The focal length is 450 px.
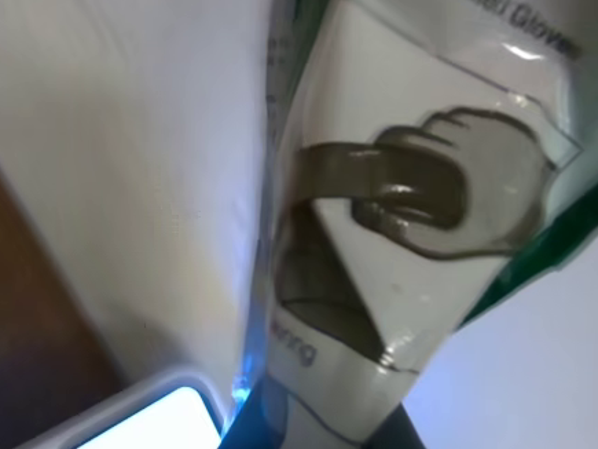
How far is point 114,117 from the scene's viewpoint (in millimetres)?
276

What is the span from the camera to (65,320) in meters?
0.312

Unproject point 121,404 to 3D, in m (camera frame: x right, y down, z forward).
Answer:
(-0.090, 0.091, 0.229)

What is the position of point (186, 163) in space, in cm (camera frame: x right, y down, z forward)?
(-6.6, -3.6, 26.5)

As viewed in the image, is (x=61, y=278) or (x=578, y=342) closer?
(x=578, y=342)

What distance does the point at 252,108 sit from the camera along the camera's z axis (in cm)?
24.6

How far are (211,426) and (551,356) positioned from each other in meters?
0.186

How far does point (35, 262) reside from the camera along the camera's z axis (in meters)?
0.314

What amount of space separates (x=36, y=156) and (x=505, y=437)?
332 millimetres

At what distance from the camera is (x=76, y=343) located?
1.022ft

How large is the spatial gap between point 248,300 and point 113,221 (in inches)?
4.05

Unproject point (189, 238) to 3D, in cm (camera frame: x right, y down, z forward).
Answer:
(-6.6, 0.9, 27.3)

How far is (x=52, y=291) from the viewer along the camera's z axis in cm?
31.3

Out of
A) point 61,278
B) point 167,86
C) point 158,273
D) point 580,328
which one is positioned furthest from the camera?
point 61,278

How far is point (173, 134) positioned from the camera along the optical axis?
26.4 centimetres

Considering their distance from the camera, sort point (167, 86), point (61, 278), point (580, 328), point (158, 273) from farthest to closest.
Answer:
point (61, 278) → point (158, 273) → point (167, 86) → point (580, 328)

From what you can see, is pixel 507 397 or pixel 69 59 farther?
pixel 69 59

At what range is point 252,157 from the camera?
25.1 centimetres

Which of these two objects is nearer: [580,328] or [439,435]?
[580,328]

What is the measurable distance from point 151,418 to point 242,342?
6.5cm

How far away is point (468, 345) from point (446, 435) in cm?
5.5

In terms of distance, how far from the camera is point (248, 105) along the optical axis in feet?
0.808

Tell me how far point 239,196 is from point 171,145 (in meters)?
0.052
